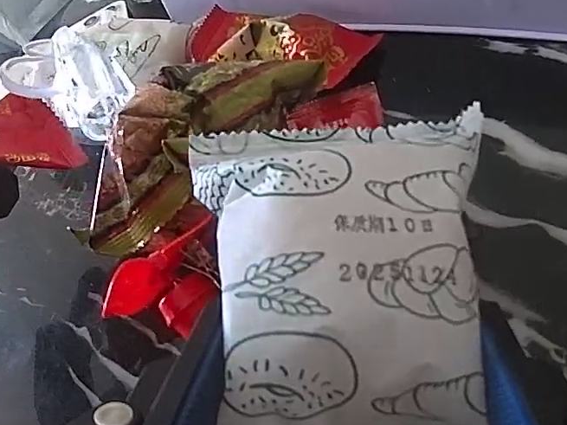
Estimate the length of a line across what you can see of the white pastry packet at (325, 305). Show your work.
True size ~ 5.2 cm
Edges: (223, 313), (477, 295)
Apparent size = sqrt((477 - 223)**2 + (313 - 295)**2) = 255 px
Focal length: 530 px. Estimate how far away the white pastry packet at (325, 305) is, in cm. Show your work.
Depth = focal length * true size / apparent size = 530 * 5.2 / 255 = 10.8 cm
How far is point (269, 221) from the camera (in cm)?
11.0
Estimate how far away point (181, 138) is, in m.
0.162
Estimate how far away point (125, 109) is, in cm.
16.2
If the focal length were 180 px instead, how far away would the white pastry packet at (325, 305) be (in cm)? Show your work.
Depth = focal length * true size / apparent size = 180 * 5.2 / 255 = 3.7 cm
